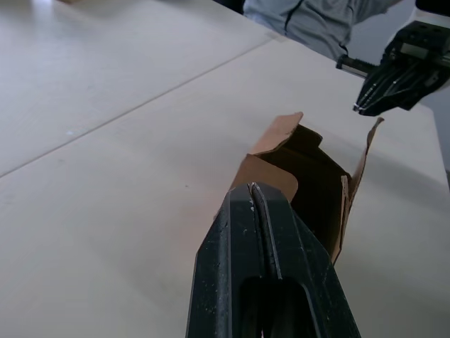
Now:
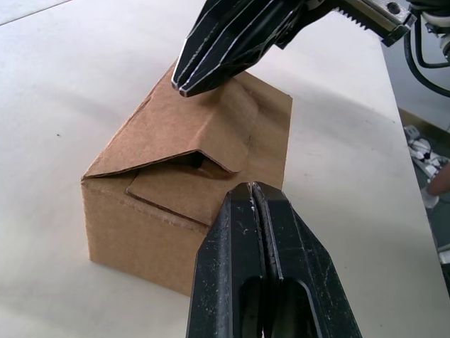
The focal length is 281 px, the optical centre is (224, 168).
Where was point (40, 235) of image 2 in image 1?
[187, 258]
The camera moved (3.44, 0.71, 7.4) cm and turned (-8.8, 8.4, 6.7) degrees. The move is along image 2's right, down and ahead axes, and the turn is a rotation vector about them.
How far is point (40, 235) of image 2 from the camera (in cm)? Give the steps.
Same point in image 1: (187, 258)
Lens distortion: small
Corrected for the turn = (187, 258) rotated by (8.8, -8.4, -6.7) degrees = (155, 220)
Parallax in x = 155 − 40 = 115 px
Pixels from centre = 155 − 224 = -69 px
Depth = (focal length × move right − pixels from centre × move ahead) / parallax = (281 × 3.44 − (-69) × 7.4) / 115 = (966.64 − (-510.6)) / 115 = 1477.24 / 115 = 12.8 cm
